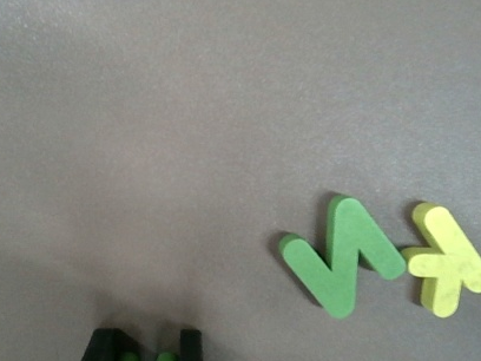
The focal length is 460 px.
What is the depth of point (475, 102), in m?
0.14
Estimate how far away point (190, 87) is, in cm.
14.3
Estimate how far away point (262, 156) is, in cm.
14.7
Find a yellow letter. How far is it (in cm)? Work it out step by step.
Pixel: (443, 262)
Endpoints: (413, 275), (467, 237)
Size in pixels = sqrt((467 - 413)^2 + (275 - 237)^2) = 66 px
Physical size: about 2.0 cm
Depth = focal length * physical size / size in pixels = 460 * 2.0 / 66 = 13.9 cm
